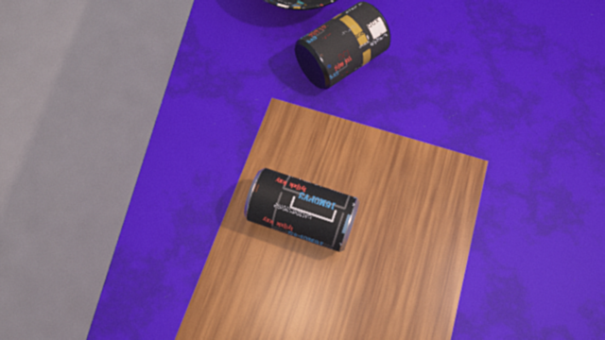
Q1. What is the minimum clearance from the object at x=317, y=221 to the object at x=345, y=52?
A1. 13 cm

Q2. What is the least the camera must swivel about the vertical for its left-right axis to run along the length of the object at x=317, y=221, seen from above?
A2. 19 deg

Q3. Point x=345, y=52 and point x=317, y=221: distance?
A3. 22 cm

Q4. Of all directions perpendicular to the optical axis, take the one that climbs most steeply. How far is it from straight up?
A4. 68 deg

